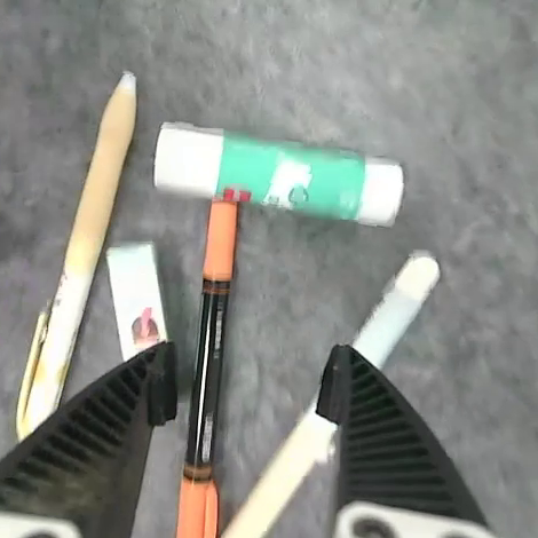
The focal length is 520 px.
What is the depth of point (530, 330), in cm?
19.1
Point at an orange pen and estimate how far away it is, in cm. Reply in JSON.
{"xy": [208, 345], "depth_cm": 18.6}
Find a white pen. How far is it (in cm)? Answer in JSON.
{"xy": [382, 319], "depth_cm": 18.5}
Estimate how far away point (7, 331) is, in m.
0.197
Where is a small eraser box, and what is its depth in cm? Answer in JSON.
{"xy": [137, 310], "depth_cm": 17.7}
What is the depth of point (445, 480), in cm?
8.7
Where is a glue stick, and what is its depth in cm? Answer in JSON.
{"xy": [279, 182], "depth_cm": 17.2}
